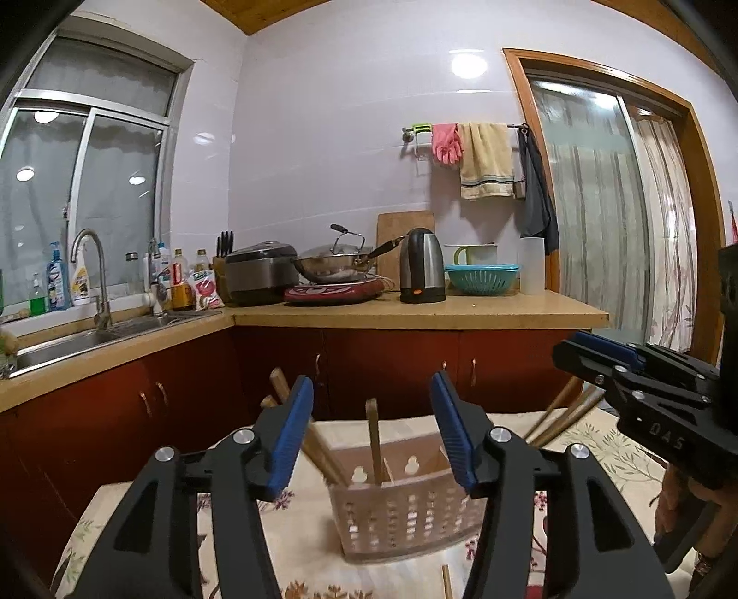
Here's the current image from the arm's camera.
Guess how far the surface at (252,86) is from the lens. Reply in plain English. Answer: The camera sees the surface at (252,86) at a depth of 132.4 centimeters.
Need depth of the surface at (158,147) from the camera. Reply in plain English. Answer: From the viewpoint of this photo, the surface at (158,147) is 105.6 centimeters away.
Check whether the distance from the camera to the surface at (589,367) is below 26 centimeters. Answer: Yep.
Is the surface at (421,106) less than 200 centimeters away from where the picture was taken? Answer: Yep.
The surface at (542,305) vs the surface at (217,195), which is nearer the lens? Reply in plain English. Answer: Between the surface at (542,305) and the surface at (217,195), the lens is nearest to the surface at (542,305).
